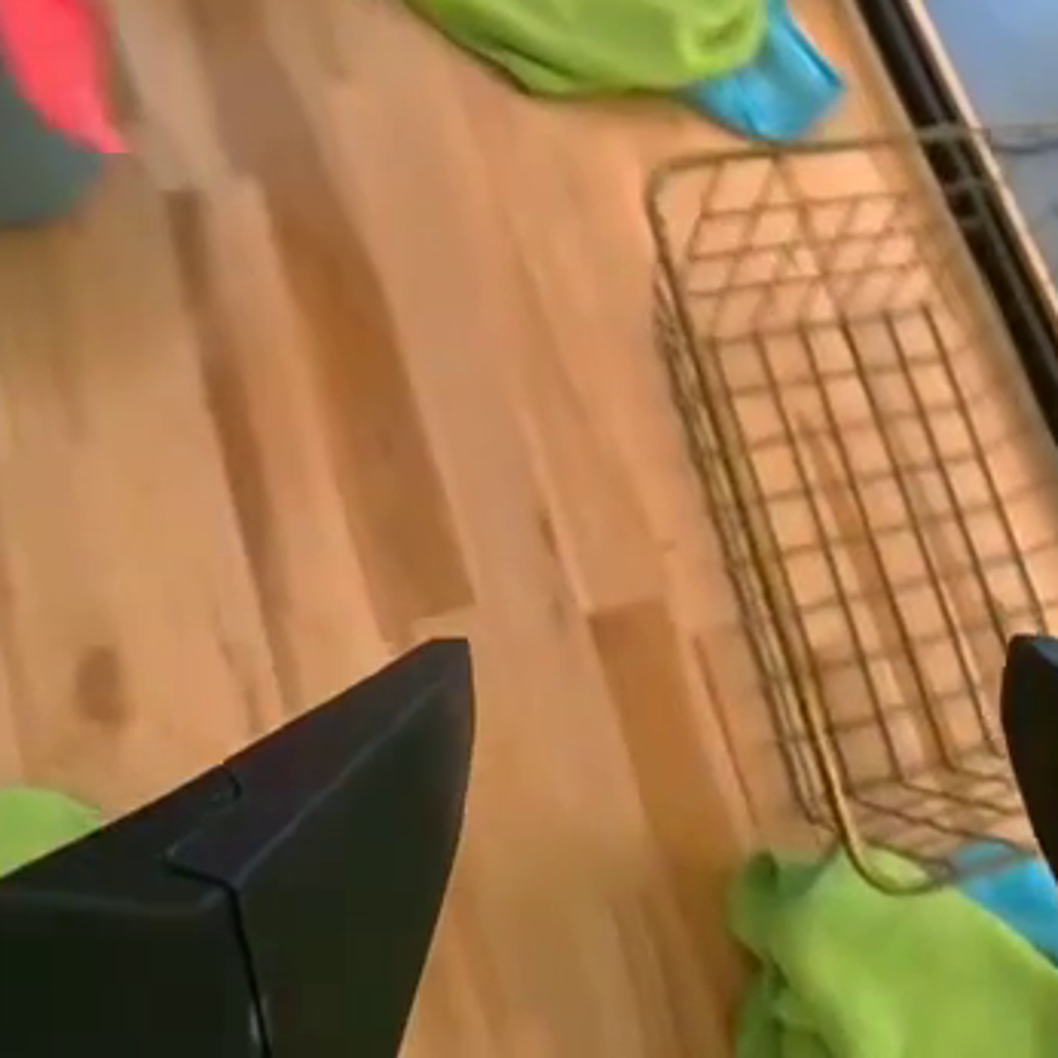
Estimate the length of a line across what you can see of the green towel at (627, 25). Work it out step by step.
Real span ≈ 18.0 cm
Endpoints: (438, 25), (765, 25)
Apparent span = 765 - 438 = 327 px
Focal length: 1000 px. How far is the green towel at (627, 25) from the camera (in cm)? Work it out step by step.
Depth = focal length × real span / apparent span = 1000 × 18.0 / 327 = 55.0 cm
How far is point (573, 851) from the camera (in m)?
0.420
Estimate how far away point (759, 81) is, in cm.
56.0
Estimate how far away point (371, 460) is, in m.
0.451
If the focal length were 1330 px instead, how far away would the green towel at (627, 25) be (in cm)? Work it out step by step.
Depth = focal length × real span / apparent span = 1330 × 18.0 / 327 = 73.2 cm
